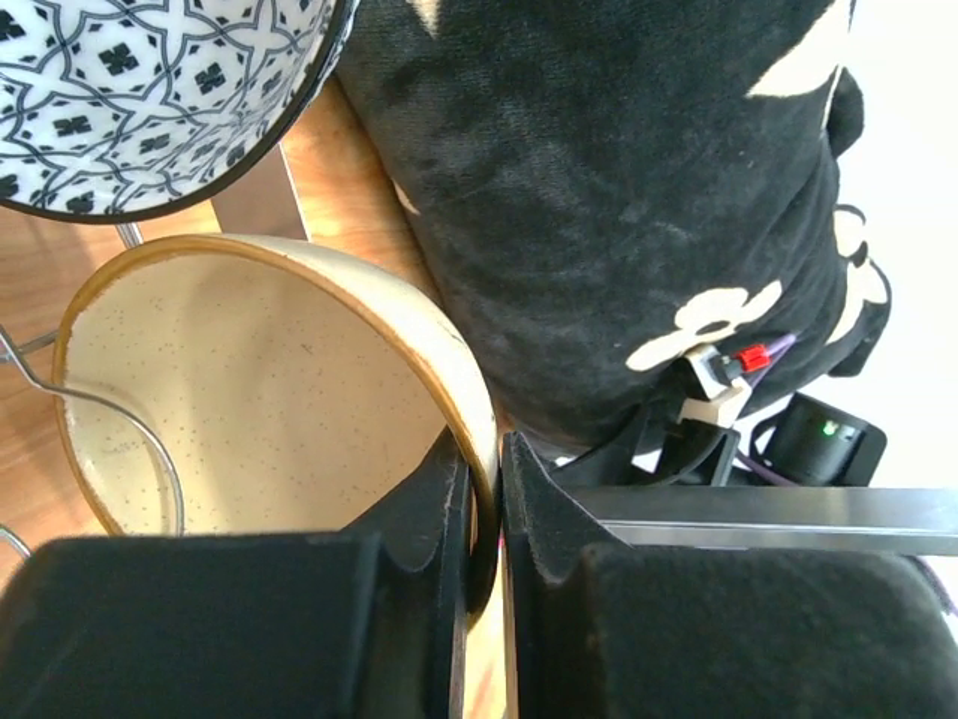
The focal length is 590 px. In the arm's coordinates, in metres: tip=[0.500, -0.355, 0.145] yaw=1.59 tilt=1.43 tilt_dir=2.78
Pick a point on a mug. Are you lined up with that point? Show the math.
Mug: pixel (297, 378)
Where the gripper would land if lowered straight down: (377, 441)
Offset right in the picture ~ -0.016 m
Offset up in the picture ~ 0.015 m
Picture right, in the arm's axes = (cos(yaw), sin(yaw)) = (cos(1.59), sin(1.59)) = (-0.019, 1.000)
Picture up, in the arm's axes = (-sin(yaw), cos(yaw)) = (-1.000, -0.019)
Move = offset right * picture right + offset up * picture up = -0.016 * (-0.019, 1.000) + 0.015 * (-1.000, -0.019) = (-0.015, -0.016) m
Target = tip + move = (0.500, -0.355) + (-0.015, -0.016) = (0.485, -0.371) m
Length of the move = sqrt((-0.015)**2 + (-0.016)**2) = 0.022 m
Lined up (within 0.02 m)? 0.022 >= 0.02, so no
